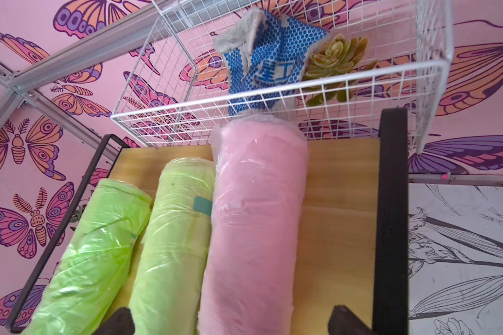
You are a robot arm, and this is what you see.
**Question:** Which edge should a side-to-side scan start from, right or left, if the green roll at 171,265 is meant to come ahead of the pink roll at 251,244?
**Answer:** left

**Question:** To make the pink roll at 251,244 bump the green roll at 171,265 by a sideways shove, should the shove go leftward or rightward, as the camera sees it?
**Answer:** leftward

